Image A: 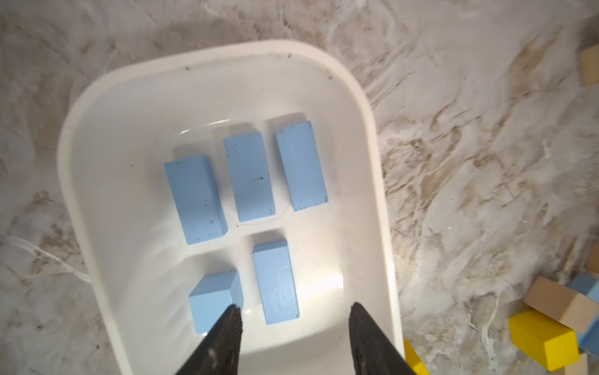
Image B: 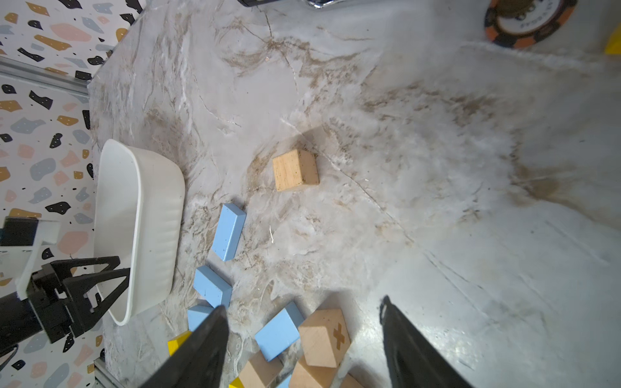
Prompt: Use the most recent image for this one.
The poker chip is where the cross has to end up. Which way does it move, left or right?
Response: right

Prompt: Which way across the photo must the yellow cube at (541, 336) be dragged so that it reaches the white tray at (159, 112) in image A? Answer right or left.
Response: left

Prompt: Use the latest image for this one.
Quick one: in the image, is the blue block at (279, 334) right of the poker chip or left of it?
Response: left

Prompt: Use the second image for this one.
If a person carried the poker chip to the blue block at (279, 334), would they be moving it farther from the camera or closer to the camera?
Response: farther

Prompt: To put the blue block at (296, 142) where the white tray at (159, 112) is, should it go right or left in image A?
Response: left

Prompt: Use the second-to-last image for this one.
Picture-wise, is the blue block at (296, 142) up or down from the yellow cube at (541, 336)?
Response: up

